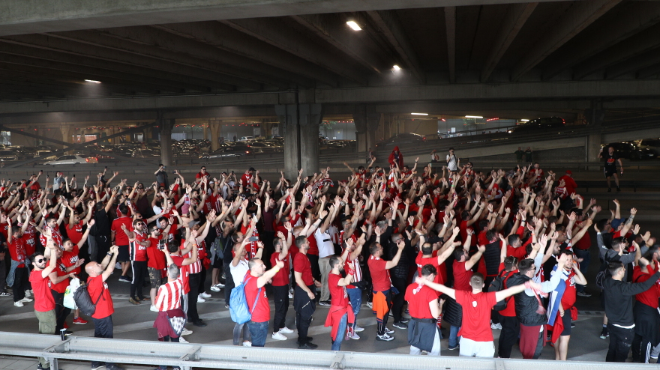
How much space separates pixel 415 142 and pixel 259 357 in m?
39.7

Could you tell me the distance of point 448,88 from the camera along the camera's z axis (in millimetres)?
22240

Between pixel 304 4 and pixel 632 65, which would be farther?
pixel 632 65

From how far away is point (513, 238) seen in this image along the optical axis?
7200 millimetres

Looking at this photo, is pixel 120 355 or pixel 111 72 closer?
pixel 120 355

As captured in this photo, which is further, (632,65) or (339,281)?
(632,65)

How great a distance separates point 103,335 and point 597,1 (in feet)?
33.0

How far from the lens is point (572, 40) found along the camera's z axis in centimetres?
1512

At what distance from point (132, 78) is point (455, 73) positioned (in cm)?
1320

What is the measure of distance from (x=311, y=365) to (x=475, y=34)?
11540mm

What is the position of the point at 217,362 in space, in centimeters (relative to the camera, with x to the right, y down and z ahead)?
(-121, 191, 555)

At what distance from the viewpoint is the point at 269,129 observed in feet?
219

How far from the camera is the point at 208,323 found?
28.3ft

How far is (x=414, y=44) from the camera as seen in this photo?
1618 centimetres

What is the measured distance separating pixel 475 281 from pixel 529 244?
2.61 metres

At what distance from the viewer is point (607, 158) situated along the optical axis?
21426 millimetres

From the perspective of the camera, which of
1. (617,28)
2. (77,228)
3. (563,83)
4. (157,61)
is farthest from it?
(563,83)

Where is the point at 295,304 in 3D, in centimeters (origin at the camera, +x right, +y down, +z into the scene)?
(-46, 164, 705)

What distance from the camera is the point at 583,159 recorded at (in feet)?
113

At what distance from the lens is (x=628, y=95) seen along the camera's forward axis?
2094 centimetres

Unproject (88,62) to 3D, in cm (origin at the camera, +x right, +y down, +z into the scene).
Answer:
(-719, -367, 1543)

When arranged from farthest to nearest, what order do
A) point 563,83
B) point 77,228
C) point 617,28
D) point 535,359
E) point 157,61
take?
point 563,83
point 157,61
point 617,28
point 77,228
point 535,359

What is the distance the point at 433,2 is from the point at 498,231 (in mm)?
4263
